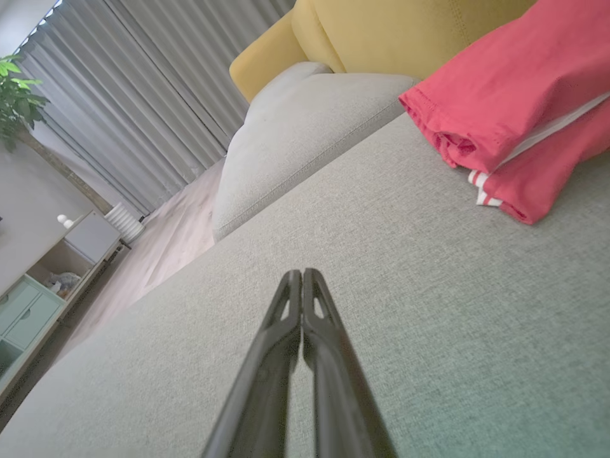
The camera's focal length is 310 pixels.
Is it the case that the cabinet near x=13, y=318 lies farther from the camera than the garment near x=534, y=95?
Yes.
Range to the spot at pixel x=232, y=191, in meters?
It's about 0.726 meters away.
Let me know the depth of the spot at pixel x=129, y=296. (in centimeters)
Maybe 189.8 centimeters.
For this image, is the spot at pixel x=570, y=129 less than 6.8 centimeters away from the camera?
No.
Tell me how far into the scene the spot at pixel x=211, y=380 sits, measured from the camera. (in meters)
0.221 meters or so.
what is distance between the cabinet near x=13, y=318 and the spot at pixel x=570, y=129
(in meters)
2.563 meters or so.
